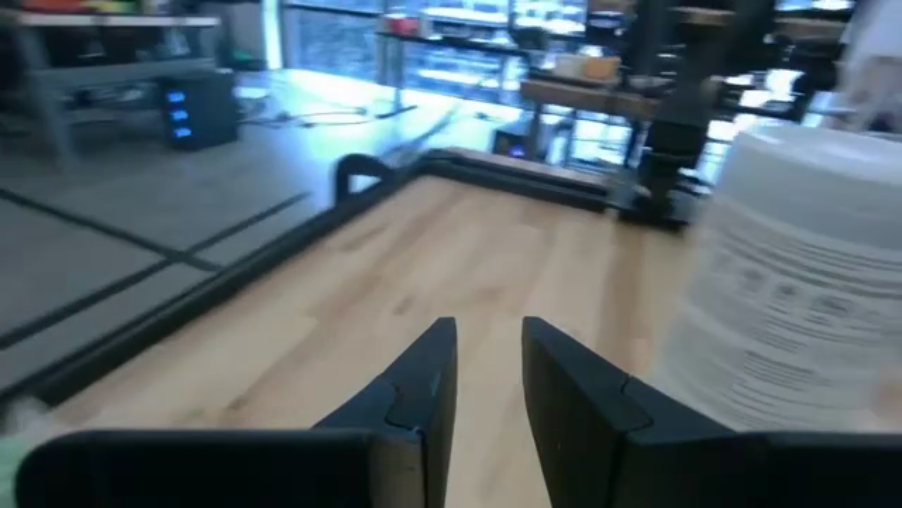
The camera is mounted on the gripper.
Question: The white cup located at (778, 357): left or right of the hand? Tell me briefly.
Answer: The white cup located at (778, 357)? right.

Question: Looking through the gripper camera, what's the vertical distance between the gripper's aim line and the white cup located at (778, 357)? In centimetres, please. Answer in a sentence.
Answer: Moving 6.4cm down aligns it.

Question: If the gripper moves 6cm in the direction it points, is it still short of the white cup located at (778, 357), or not?
Answer: Yes.

